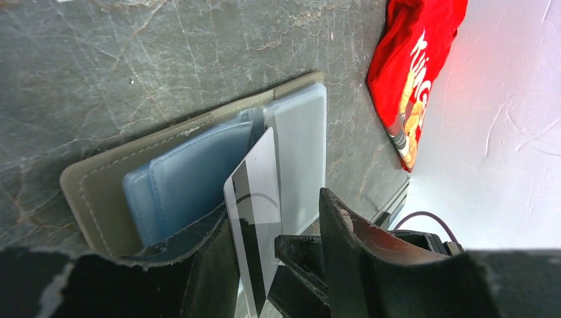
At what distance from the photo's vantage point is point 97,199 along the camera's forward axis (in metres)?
0.093

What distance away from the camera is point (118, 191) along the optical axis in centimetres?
9.9

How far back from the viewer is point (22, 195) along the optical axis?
0.077 m

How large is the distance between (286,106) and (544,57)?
23.71 inches

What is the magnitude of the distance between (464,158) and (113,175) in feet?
2.243

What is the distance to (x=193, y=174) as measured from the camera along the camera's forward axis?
120 mm

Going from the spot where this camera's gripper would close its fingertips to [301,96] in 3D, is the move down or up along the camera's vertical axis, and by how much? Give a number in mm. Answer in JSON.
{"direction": "up", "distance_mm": 58}

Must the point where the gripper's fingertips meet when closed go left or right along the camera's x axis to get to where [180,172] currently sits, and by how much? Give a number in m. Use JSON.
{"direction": "left", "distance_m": 0.040}

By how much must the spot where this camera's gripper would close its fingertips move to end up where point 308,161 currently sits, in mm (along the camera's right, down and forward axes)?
(18, -17, 47)

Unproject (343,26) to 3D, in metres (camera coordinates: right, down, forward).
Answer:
(0.043, -0.100, 0.213)

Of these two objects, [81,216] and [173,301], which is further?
[81,216]

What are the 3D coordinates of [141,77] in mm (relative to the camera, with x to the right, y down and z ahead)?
(-49, -28, 96)

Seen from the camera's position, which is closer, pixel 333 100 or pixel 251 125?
pixel 251 125

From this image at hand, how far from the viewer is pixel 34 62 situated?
0.239 ft

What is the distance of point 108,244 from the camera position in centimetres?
10.0

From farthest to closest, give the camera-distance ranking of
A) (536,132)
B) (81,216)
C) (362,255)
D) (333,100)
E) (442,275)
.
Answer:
(536,132) > (333,100) > (81,216) > (362,255) > (442,275)

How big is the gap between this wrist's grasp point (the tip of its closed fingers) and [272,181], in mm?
12

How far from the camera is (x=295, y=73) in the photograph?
0.572 feet

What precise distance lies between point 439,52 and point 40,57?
22.34 inches

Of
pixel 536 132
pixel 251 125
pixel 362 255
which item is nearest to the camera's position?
pixel 362 255

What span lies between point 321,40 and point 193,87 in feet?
0.361

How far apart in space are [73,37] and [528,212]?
747mm

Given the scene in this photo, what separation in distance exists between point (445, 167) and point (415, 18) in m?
0.461

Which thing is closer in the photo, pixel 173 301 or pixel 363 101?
pixel 173 301

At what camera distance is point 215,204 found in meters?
0.136

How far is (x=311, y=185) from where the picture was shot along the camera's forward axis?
8.05 inches

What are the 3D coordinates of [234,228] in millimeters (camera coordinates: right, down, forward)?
(-20, 27, 112)
